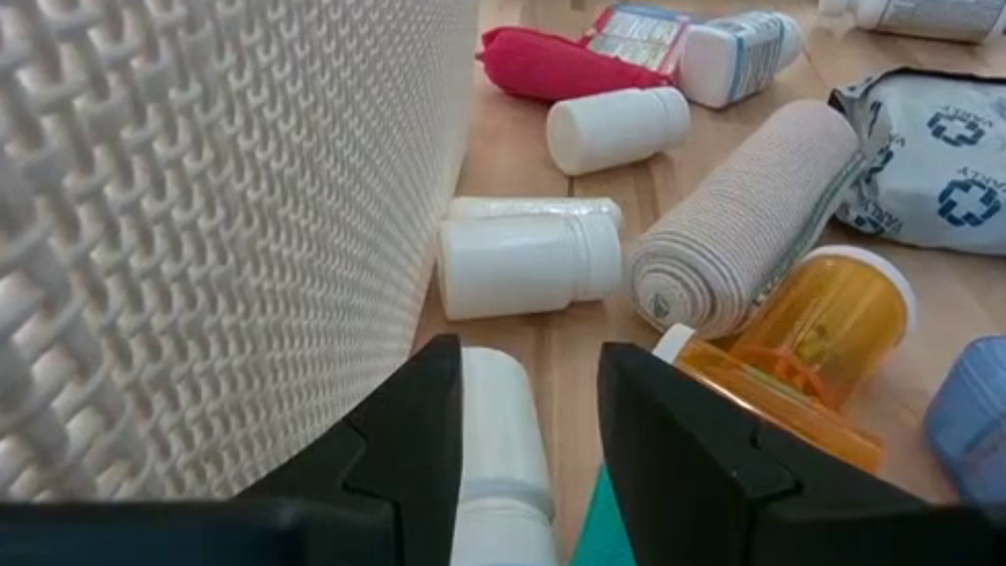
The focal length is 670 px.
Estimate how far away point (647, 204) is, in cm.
32.9
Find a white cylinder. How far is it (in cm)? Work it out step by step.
Pixel: (609, 128)
Opposite edges: (547, 142), (688, 114)
Size in the image = √((688 - 547)² + (142 - 114)²) = 144 px
Real size ≈ 7.6 cm
Depth = focal length · real size / size in the image = 670 · 7.6 / 144 = 35.4 cm
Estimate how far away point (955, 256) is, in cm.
29.7
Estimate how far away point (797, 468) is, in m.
0.064
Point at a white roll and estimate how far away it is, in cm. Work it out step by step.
Pixel: (723, 243)
Opposite edges: (706, 179), (790, 264)
Size in the image = √((790 - 706)² + (264 - 179)²) = 120 px
Real size ≈ 4.5 cm
Depth = focal length · real size / size in the image = 670 · 4.5 / 120 = 25.1 cm
